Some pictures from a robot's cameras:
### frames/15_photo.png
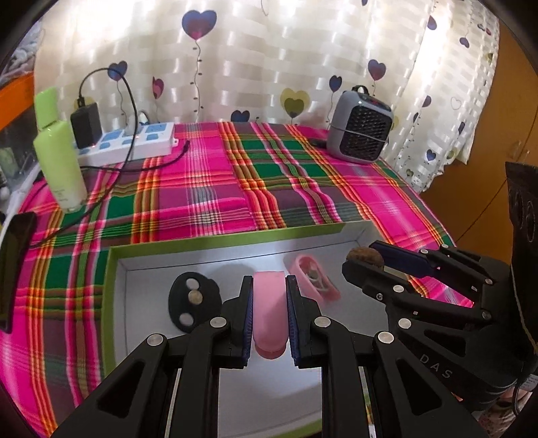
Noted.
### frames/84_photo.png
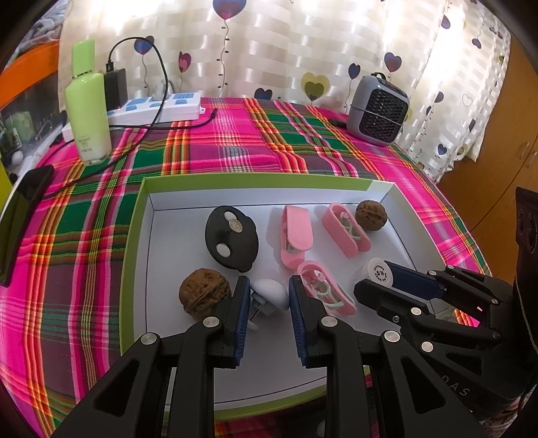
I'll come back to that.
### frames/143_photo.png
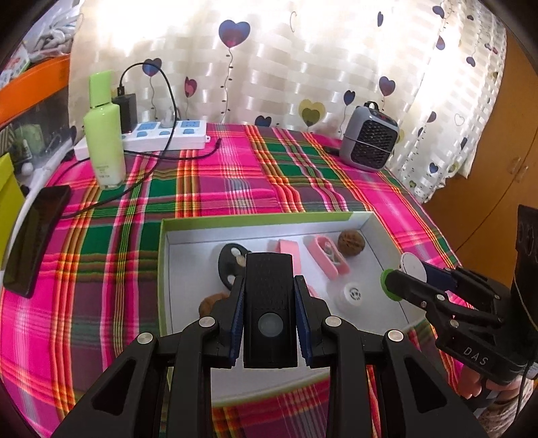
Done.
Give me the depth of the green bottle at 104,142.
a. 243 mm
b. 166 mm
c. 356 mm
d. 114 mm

b.

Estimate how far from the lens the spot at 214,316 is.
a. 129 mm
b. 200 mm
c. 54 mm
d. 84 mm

d.

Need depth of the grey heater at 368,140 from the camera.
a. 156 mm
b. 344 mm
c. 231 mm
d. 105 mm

b.

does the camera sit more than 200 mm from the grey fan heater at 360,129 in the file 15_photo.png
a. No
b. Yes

b.

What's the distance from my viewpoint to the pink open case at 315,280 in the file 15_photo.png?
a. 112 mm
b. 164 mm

b.

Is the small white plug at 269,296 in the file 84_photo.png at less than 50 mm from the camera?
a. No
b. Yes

a.

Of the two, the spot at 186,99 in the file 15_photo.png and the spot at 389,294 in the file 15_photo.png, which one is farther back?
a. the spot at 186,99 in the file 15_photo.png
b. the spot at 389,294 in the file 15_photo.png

a.

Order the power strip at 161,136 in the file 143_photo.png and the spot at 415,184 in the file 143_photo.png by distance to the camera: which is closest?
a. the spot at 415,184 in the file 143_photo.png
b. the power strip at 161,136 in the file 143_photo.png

b.

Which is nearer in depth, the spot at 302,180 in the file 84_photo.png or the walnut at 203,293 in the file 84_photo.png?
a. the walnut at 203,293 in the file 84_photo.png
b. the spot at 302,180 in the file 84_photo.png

a.

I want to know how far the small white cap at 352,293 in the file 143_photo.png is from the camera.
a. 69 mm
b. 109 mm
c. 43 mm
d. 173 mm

d.

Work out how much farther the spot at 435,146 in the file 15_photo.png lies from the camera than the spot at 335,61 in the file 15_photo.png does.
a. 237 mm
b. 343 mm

a.

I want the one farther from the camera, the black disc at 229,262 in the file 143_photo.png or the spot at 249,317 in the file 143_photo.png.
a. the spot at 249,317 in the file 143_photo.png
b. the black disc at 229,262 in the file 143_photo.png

b.

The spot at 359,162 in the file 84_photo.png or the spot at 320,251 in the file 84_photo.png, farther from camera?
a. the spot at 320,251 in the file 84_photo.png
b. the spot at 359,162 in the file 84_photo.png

b.

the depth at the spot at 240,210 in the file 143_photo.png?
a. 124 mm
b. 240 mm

b.

